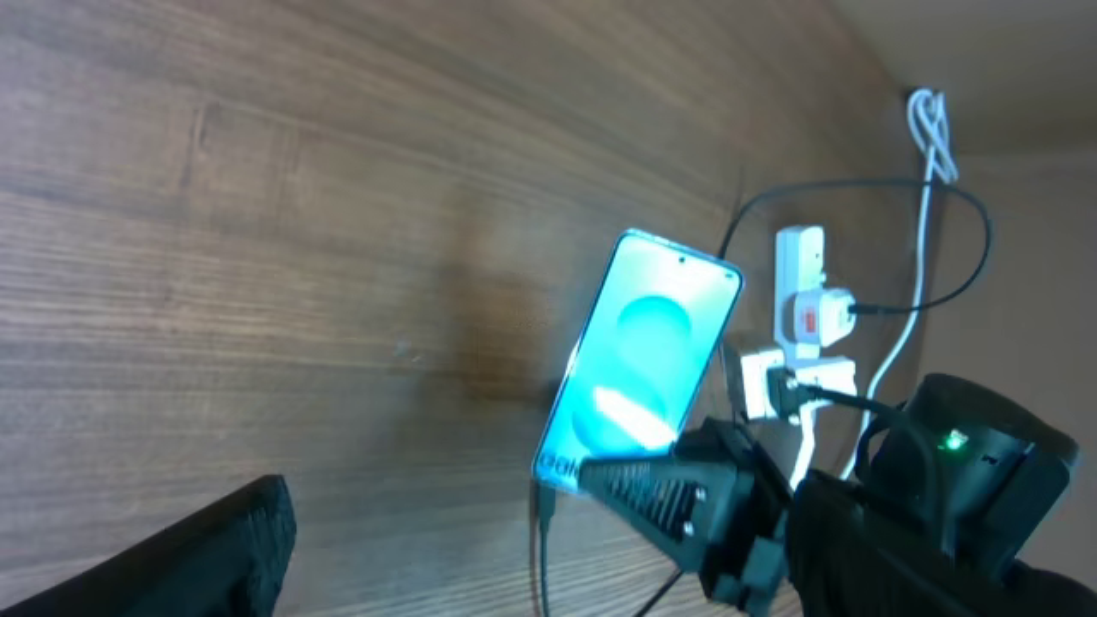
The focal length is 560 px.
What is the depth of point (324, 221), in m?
0.257
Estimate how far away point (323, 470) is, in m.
0.268
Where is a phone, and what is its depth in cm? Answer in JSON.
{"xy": [669, 293], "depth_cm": 28.0}
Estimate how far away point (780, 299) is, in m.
0.525
